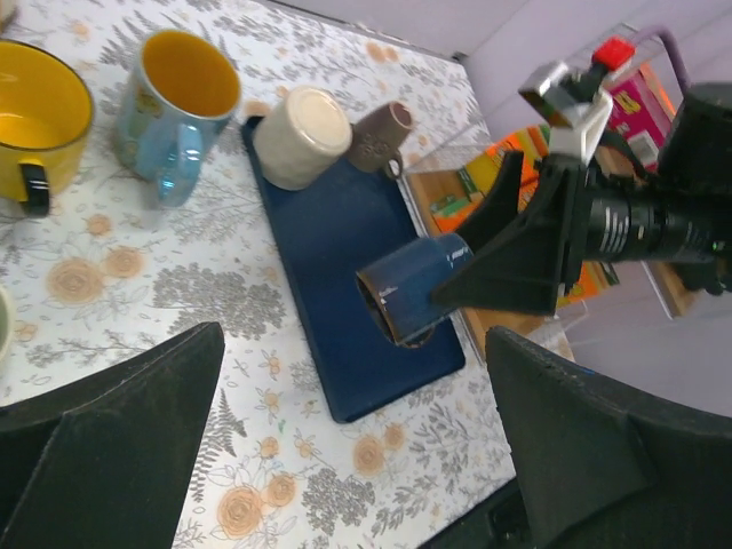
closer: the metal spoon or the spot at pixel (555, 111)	metal spoon not visible
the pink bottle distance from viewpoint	not in frame
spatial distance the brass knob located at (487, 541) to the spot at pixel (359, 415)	not in the image
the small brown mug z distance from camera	0.559 m
